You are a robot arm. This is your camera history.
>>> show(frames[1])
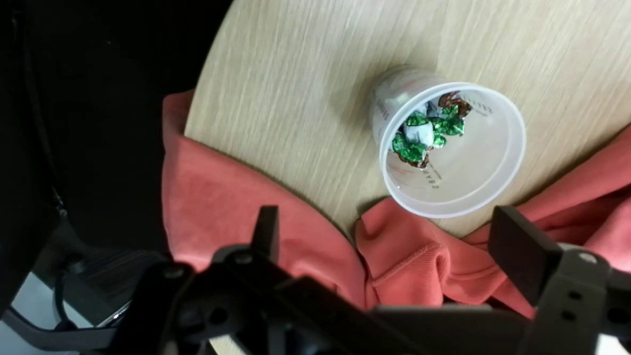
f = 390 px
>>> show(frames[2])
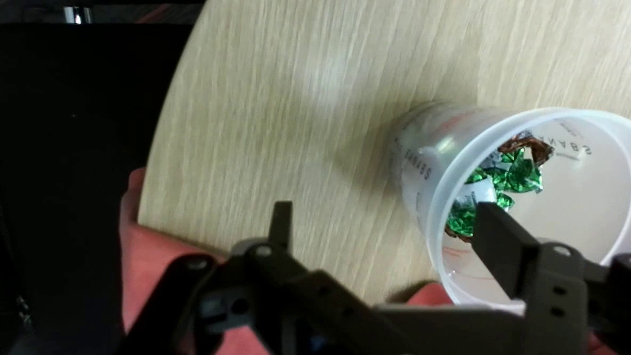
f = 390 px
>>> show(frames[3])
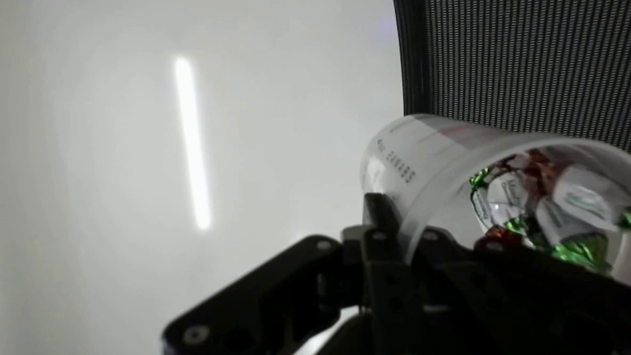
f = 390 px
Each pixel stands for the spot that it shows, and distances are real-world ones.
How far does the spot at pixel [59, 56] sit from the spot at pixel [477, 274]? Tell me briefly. Roughly 94.8 centimetres in a straight line.
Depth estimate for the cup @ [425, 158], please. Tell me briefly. 15.2 centimetres from the camera.
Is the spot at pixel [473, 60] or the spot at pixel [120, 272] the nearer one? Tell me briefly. The spot at pixel [473, 60] is closest.
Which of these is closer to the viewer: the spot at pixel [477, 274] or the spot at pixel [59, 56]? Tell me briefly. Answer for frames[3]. The nearer one is the spot at pixel [477, 274].
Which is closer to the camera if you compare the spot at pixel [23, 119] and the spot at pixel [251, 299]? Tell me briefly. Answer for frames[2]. Going with the spot at pixel [251, 299].
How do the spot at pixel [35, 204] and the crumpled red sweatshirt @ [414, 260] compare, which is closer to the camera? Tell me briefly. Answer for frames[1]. Going with the crumpled red sweatshirt @ [414, 260].
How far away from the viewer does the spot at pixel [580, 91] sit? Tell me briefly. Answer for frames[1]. Roughly 36.6 centimetres.
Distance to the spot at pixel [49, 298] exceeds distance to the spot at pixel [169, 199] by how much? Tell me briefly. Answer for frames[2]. It's 29.8 centimetres farther away.
